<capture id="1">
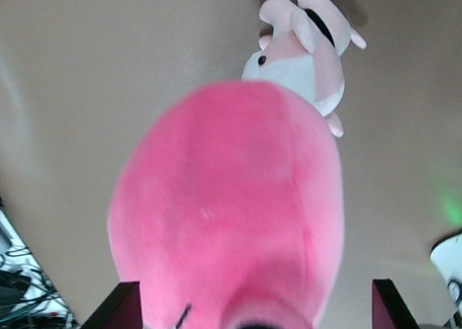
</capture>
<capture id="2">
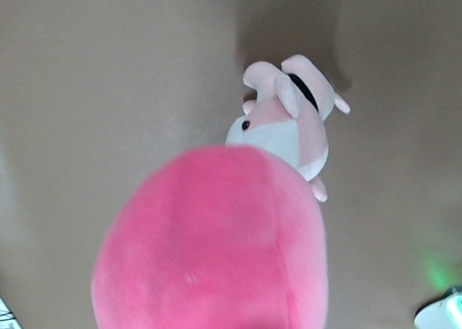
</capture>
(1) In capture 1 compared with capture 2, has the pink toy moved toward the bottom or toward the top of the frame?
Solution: toward the top
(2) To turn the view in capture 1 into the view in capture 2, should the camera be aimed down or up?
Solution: up
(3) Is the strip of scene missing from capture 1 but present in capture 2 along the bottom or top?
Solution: top
